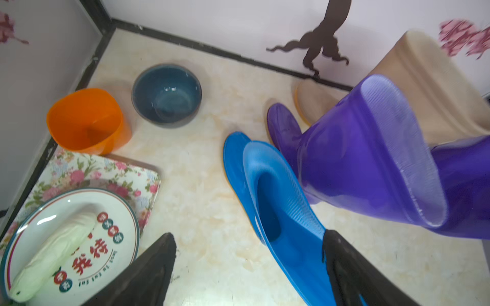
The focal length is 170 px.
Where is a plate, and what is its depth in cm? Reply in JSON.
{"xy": [108, 251], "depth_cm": 31.9}
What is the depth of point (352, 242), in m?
0.418
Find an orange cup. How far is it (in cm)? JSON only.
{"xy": [89, 128], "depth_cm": 37.4}
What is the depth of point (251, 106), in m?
0.468
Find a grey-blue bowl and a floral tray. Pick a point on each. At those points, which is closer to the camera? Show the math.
Grey-blue bowl: at (167, 93), depth ≈ 41.3 cm
Floral tray: at (72, 170), depth ≈ 35.0 cm
Comparison: 35.0 < 41.3
Closer to the camera: floral tray
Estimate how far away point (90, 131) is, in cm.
37.4
